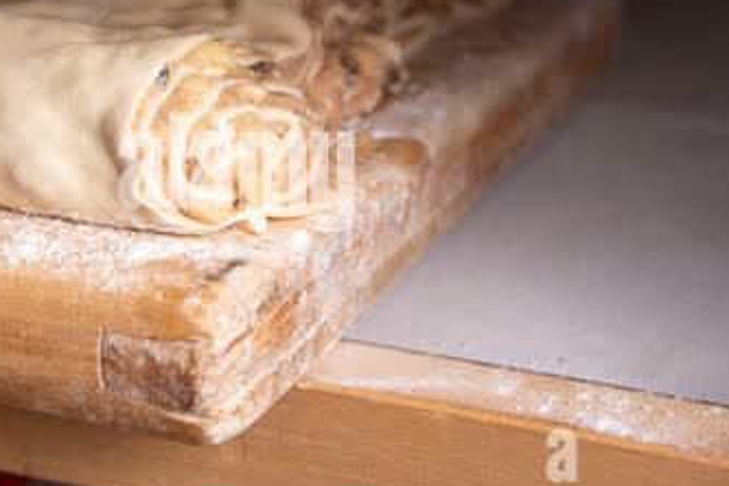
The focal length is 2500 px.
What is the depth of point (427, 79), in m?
1.214
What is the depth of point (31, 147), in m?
1.013
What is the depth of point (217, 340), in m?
0.956
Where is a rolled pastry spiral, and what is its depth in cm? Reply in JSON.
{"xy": [224, 145], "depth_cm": 101.9}
